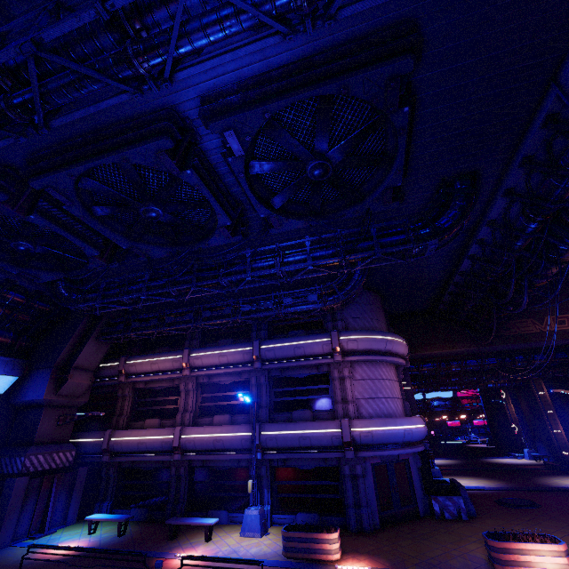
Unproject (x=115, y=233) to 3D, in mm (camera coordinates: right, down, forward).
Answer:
(-6725, -2030, 11297)

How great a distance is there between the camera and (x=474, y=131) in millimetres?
8984

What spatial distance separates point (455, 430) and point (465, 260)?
62.1 m

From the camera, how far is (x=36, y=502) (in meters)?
14.8

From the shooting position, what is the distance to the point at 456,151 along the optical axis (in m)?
9.66

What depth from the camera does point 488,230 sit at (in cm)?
1323

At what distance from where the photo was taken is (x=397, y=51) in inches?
241

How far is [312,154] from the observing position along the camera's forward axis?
338 inches

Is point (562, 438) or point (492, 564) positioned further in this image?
point (562, 438)

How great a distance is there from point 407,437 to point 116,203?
16.9 m

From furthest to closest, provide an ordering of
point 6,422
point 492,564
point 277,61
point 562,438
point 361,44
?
point 562,438 → point 6,422 → point 492,564 → point 277,61 → point 361,44

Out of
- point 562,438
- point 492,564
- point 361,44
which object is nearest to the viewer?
point 361,44

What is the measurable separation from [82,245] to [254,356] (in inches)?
412

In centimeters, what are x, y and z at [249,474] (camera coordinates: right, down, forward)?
(-191, 1033, 1548)

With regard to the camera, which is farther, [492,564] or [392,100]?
[492,564]

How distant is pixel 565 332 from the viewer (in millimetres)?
20562

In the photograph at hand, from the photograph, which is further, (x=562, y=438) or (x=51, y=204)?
(x=562, y=438)

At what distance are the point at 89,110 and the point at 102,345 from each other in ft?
59.2

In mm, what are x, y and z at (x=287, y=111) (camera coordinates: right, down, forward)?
(83, -4599, 7566)

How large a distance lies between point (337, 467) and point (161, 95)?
685 inches

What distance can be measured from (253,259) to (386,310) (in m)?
11.8

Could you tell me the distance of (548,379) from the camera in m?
27.0

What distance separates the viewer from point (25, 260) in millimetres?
12727
